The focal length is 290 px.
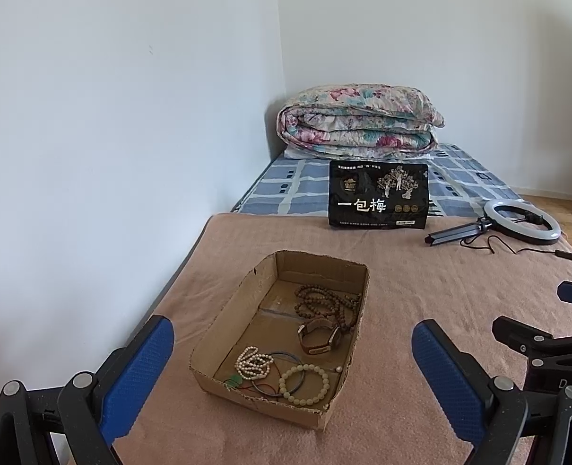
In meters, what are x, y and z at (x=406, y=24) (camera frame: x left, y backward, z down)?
(-0.684, -1.246, -1.193)

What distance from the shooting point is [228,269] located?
56.1cm

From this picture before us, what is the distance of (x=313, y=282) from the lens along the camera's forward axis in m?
0.490

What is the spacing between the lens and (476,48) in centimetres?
120.8

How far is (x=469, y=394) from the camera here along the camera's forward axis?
0.064 metres

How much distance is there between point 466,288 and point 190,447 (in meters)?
0.500

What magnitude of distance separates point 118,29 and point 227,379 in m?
0.555

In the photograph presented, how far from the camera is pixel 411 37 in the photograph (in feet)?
4.205

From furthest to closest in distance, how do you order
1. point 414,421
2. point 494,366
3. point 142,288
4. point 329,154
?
1. point 329,154
2. point 142,288
3. point 494,366
4. point 414,421

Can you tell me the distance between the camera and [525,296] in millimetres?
393

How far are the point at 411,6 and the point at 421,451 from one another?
1898 mm

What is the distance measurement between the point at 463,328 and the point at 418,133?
1.020 metres

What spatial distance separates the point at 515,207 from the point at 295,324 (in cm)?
77.3

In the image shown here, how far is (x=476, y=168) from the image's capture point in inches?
43.08

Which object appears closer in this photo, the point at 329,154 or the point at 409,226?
the point at 409,226

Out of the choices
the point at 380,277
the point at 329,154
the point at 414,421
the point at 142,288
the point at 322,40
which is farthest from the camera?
the point at 322,40

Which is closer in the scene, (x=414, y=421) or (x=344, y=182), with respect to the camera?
(x=414, y=421)

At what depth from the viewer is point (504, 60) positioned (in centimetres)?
118.3

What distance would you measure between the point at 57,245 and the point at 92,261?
0.234 ft

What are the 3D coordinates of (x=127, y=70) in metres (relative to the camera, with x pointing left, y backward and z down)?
(0.267, -0.382, -0.274)

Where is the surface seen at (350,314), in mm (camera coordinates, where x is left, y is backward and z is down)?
(-98, -426, 125)

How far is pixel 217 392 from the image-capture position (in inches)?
11.89

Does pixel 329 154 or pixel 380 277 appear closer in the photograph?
pixel 380 277
